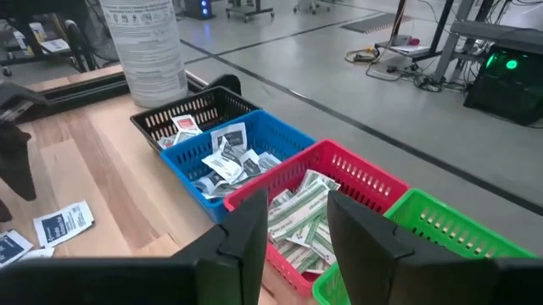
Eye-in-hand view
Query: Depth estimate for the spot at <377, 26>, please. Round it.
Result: 418 centimeters
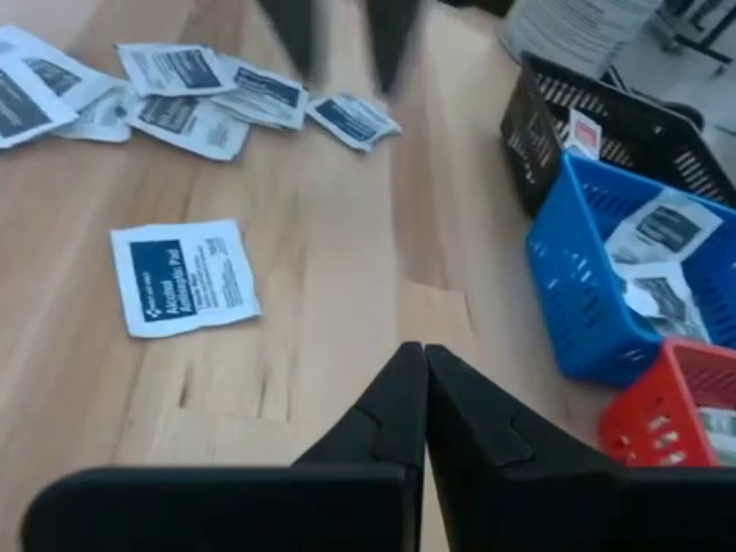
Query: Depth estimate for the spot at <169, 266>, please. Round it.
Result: 20 centimeters
